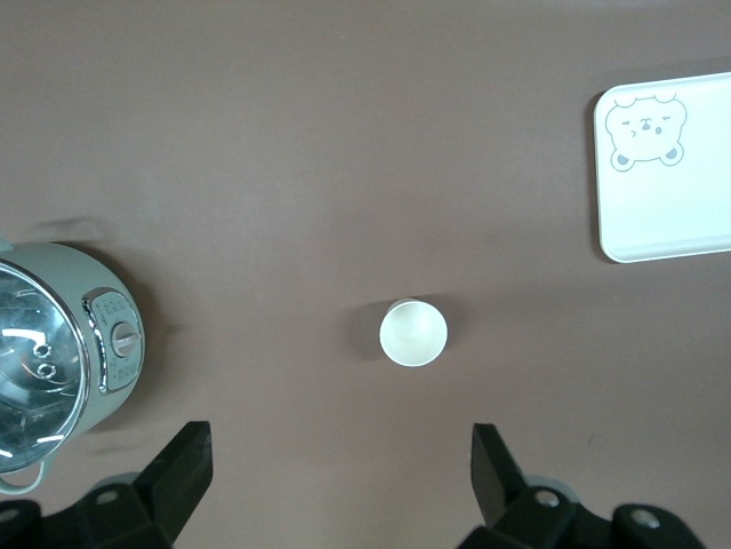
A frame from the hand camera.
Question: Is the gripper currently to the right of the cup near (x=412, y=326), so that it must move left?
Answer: no

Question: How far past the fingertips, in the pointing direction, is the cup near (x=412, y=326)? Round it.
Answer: about 15 inches

